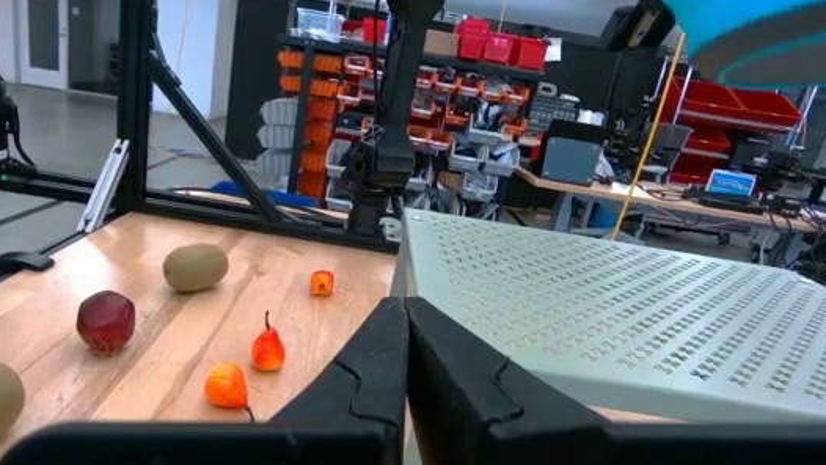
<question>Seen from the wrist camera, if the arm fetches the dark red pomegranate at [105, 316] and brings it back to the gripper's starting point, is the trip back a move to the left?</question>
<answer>no</answer>
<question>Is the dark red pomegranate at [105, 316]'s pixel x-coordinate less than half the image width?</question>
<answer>yes</answer>
